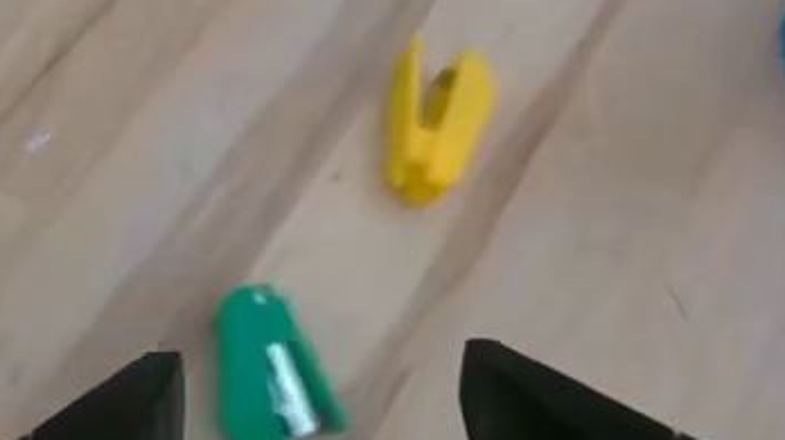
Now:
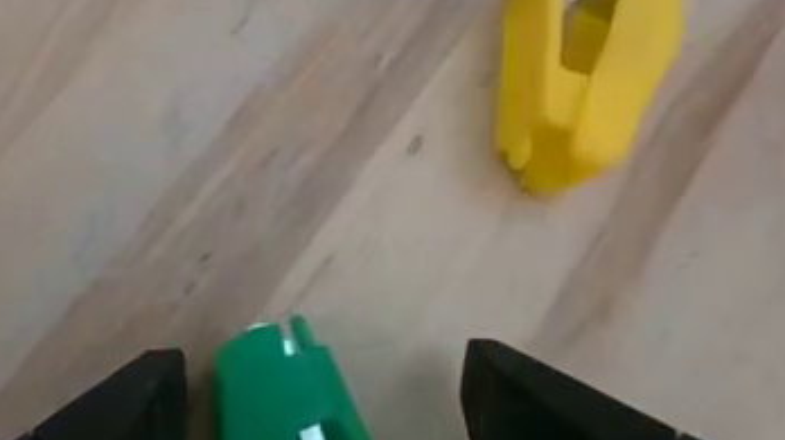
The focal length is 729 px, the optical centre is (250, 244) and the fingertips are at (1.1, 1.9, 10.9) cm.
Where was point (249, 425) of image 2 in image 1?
[238, 344]
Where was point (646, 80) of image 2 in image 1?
[471, 133]
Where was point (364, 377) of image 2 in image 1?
[311, 318]
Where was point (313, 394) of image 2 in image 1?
[279, 328]
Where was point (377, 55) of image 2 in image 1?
[312, 116]
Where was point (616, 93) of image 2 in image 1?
[453, 142]
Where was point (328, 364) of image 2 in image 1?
[288, 310]
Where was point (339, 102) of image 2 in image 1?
[288, 148]
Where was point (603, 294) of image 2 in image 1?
[460, 264]
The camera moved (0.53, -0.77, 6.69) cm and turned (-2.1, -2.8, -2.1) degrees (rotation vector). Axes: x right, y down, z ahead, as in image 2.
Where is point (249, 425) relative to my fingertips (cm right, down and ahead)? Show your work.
Same point in image 1: (238, 344)
Lens distortion: small
With the camera's turn undone = (238, 344) rotated by (2.1, 2.8, 2.1) degrees = (270, 317)
Shift in y = 317 - 425 = -108 px
Pixels from centre = 317 - 244 = 73 px
Depth = (focal length * move down - pixels from centre * move ahead) / shift = (729 * (-0.77) - 73 * 6.69) / (-108) = (-561.33 - 488.37) / (-108) = -1049.7 / (-108) = 9.7 cm
Right of the camera = (x - centre x) * depth / focal length = (249 - 250) * 9.7 / 729 = 0.0 cm
Down from the camera = (y - centre y) * depth / focal length = (425 - 244) * 9.7 / 729 = 2.4 cm
Offset = (right, down, depth) - fingertips = (0.0, 2.4, 9.7) - (1.1, 1.9, 10.9) = (-1.1, 0.5, -1.2) cm
Between the fingers? yes
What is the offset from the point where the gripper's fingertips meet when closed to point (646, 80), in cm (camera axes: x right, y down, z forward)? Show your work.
Same point in image 1: (471, 133)
Lens distortion: small
With the camera's turn undone = (471, 133) rotated by (2.1, 2.8, 2.1) degrees = (517, 112)
Shift in x = 517 - 646 = -129 px
Pixels from centre = 517 - 250 = 267 px
Depth = (focal length * move right - pixels from centre * move ahead) / shift = (729 * 0.53 - 267 * 6.69) / (-129) = (386.37 - 1786.23) / (-129) = -1399.86 / (-129) = 10.9 cm
Right of the camera = (x - centre x) * depth / focal length = (646 - 250) * 10.9 / 729 = 5.9 cm
Down from the camera = (y - centre y) * depth / focal length = (80 - 244) * 10.9 / 729 = -2.5 cm
Offset = (right, down, depth) - fingertips = (5.9, -2.5, 10.9) - (1.1, 1.9, 10.9) = (4.8, -4.4, 0.0) cm
Between the fingers? no
